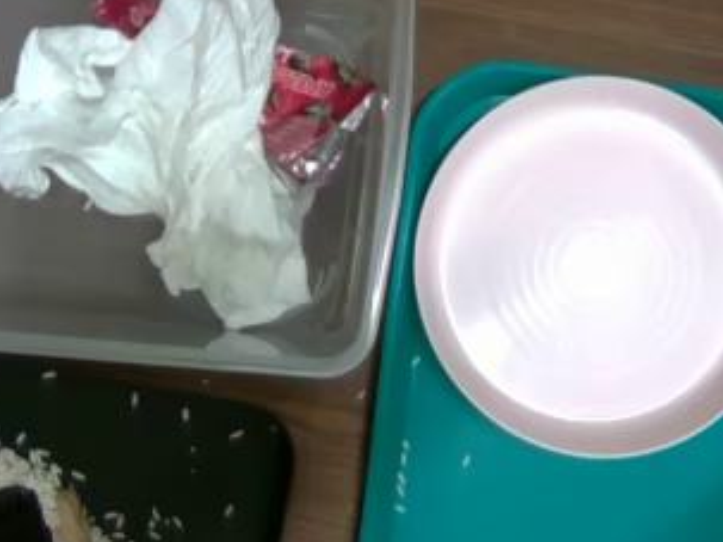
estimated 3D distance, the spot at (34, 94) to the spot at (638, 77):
12 in
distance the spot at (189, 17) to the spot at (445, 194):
6 in
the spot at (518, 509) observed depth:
15 in
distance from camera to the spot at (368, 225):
15 in
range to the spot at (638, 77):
16 in
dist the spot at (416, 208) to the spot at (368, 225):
1 in
